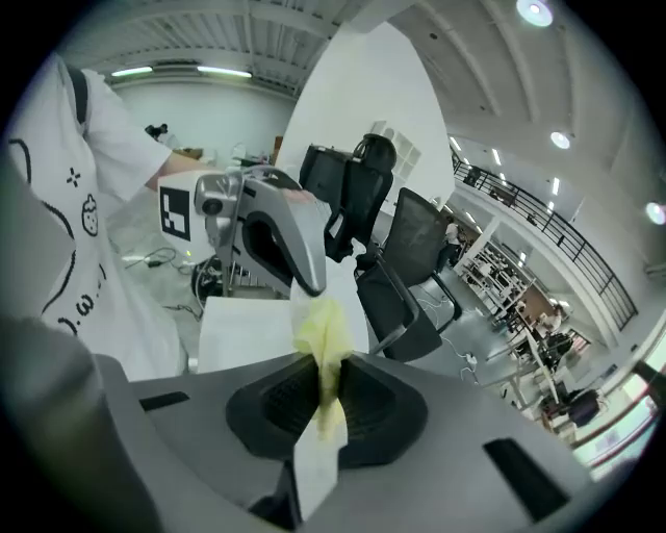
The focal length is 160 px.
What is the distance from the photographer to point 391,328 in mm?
673

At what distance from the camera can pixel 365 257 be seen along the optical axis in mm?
1026

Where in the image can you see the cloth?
[325,336]

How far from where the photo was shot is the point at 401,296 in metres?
0.547

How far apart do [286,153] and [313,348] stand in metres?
1.728

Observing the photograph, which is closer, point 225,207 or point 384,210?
point 225,207

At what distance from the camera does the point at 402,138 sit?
190.5 cm

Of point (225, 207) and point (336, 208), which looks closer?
point (225, 207)

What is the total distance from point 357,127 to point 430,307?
2.614m

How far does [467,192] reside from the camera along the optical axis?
3.817 metres

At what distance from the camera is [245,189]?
0.114 m

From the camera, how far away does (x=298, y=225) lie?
4.24 inches

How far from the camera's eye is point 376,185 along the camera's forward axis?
70.7cm

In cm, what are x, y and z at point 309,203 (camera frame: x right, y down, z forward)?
(-1.9, -5.6, 12.0)

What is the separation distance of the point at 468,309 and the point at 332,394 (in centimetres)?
384.1

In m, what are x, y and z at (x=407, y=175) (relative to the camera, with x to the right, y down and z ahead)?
(1.341, -1.750, 2.410)

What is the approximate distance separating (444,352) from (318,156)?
7.764 ft

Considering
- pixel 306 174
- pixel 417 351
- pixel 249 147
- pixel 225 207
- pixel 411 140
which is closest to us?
pixel 225 207
